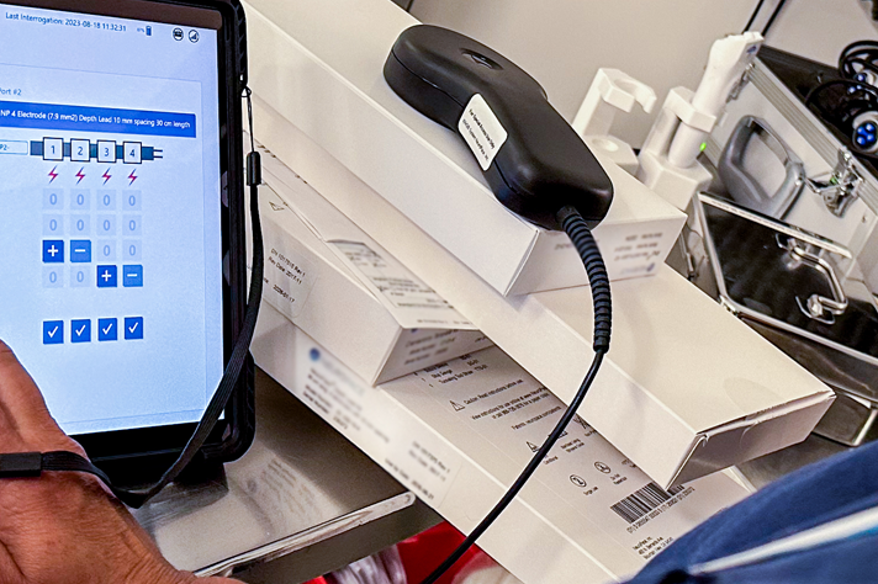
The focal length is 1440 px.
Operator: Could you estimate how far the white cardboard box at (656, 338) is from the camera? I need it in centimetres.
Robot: 73.9
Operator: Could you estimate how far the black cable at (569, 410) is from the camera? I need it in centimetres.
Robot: 68.4
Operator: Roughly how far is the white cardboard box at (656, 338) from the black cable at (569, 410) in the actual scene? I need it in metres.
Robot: 0.079
